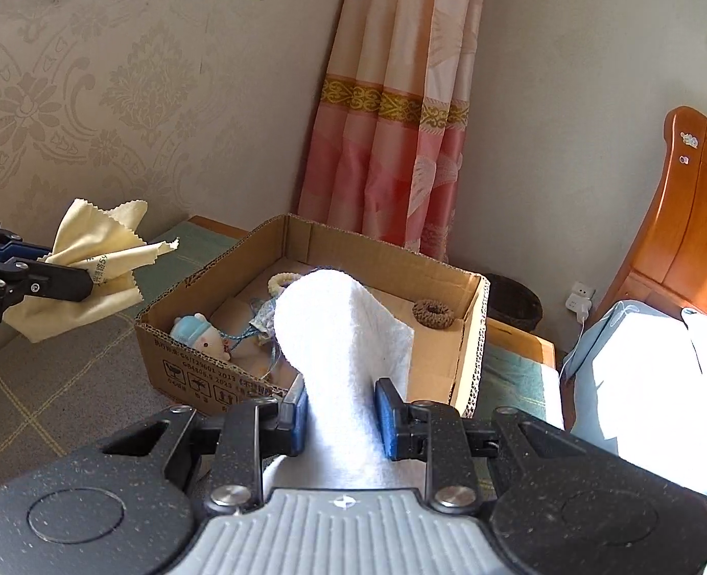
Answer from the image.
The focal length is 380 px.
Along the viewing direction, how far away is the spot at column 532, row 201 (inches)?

42.5in

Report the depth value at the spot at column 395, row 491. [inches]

2.5in

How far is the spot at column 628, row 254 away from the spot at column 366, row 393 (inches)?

44.9in

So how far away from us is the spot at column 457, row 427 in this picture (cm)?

8.8cm

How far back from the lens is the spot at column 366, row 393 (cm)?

13.3cm

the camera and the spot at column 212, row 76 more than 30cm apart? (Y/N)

Y

